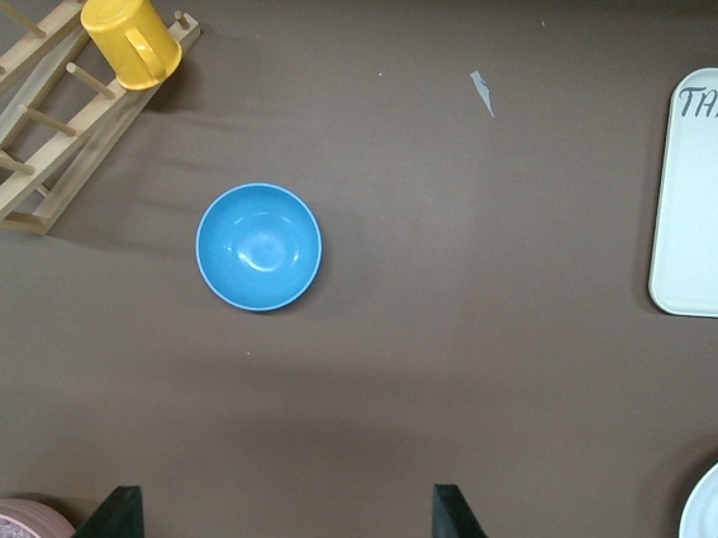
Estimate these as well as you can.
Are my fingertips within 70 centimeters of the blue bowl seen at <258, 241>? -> Yes.
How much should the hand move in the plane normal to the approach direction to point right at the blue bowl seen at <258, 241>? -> Left: 6.0 centimeters and up: 10.5 centimeters.
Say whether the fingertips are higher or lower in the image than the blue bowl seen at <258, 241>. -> Lower.
